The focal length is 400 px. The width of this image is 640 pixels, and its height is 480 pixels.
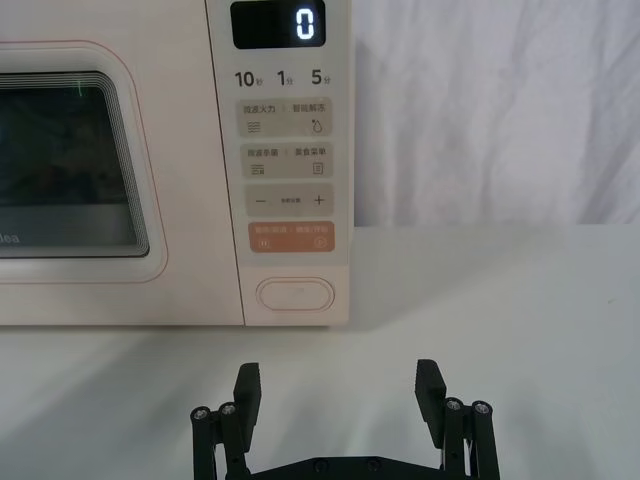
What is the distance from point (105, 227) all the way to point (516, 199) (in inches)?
21.49

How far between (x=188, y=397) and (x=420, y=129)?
1.484 feet

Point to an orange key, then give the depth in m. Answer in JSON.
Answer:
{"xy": [290, 236], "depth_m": 0.274}

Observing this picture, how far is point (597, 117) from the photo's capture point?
1.747 feet

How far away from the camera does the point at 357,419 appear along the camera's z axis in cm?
24.2

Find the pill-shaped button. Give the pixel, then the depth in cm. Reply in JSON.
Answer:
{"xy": [295, 296], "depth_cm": 29.4}

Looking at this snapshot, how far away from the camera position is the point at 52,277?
297mm

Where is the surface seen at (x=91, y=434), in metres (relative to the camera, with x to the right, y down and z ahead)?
(-0.136, 0.115, 0.234)

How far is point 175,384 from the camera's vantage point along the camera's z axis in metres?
0.269

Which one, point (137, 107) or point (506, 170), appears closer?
point (137, 107)

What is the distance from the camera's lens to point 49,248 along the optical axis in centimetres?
29.2

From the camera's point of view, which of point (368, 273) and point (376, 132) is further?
point (376, 132)

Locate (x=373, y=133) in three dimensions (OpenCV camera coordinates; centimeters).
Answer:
(7.6, -15.3, 55.3)

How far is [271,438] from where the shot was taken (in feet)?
0.755

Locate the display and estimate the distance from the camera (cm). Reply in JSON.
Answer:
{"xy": [278, 23], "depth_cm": 22.0}

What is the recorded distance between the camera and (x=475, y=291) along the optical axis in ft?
1.224

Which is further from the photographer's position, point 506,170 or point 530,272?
point 506,170

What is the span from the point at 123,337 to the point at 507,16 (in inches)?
22.07

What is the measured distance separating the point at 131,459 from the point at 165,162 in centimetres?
17.8

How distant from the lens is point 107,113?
0.248 m
